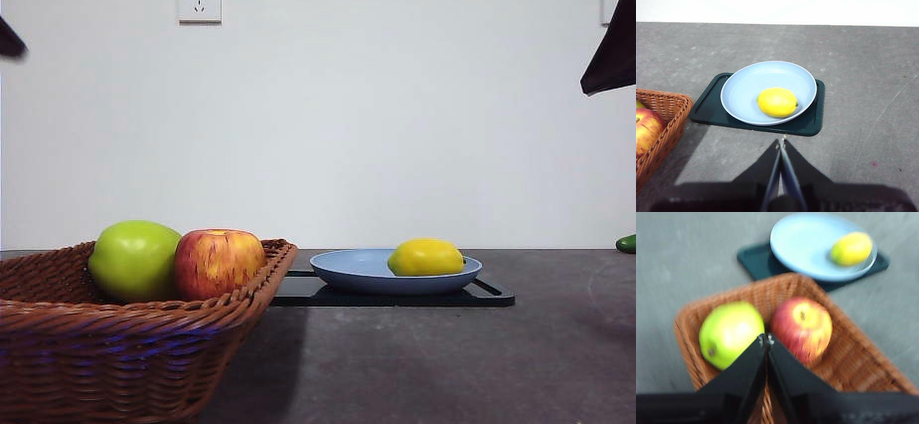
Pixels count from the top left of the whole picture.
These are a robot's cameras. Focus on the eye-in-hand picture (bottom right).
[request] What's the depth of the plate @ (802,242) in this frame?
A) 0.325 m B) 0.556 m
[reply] B
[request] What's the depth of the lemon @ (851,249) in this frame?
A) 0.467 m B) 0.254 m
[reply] A
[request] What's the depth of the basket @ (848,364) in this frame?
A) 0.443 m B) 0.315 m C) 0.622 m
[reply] B
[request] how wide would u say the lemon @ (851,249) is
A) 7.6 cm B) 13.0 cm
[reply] A
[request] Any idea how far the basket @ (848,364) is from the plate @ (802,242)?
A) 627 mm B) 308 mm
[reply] B
